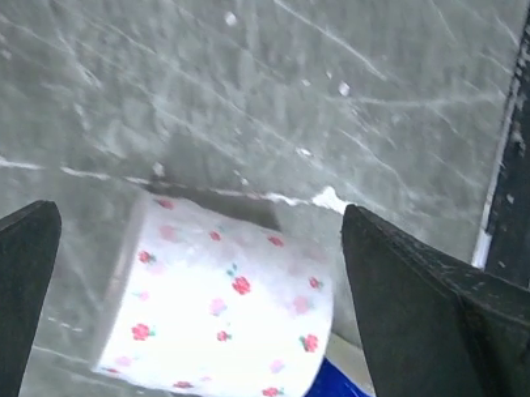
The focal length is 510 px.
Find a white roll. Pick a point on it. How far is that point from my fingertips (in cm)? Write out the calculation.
Where the fingertips would meet: pixel (224, 220), depth ≈ 14.9 cm
White roll: pixel (219, 303), depth ≈ 26.3 cm
Forward = object depth - fingertip depth = 26.3 - 14.9 = 11.4 cm
Right of the fingertips ≈ -0.2 cm
Down from the fingertips ≈ 5.7 cm
Straight-line distance = √(forward² + right² + down²) = √(11.4² + (-0.2)² + 5.7²) = 12.7 cm
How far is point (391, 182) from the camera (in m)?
0.382
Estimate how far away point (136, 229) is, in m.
0.275
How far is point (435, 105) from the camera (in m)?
0.379
